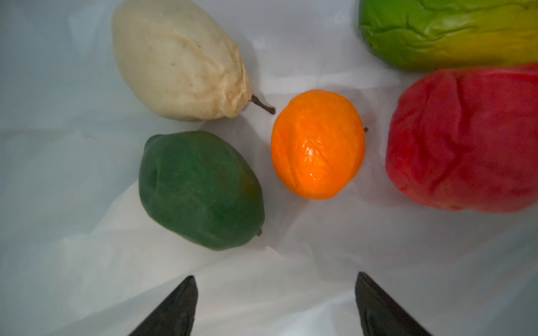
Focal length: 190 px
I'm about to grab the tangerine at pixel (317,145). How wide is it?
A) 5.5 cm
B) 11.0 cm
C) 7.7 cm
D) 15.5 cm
A) 5.5 cm
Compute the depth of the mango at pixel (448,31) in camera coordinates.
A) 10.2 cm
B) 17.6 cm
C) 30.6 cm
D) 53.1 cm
A) 10.2 cm
